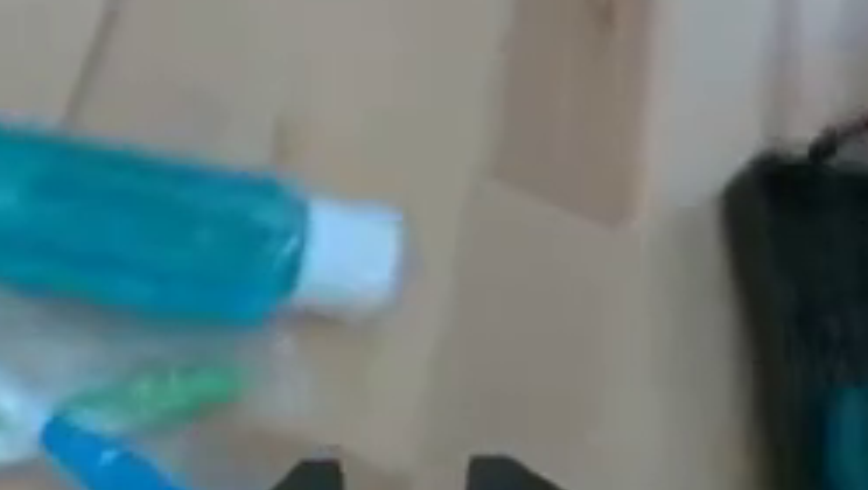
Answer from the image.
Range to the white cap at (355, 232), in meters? Roughly 0.226 meters.
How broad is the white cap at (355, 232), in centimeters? Roughly 1.9 centimeters.
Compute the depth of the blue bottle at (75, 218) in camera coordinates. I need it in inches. Roughly 8.3 inches.
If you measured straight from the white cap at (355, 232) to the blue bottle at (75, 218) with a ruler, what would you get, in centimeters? Roughly 5.5 centimeters.
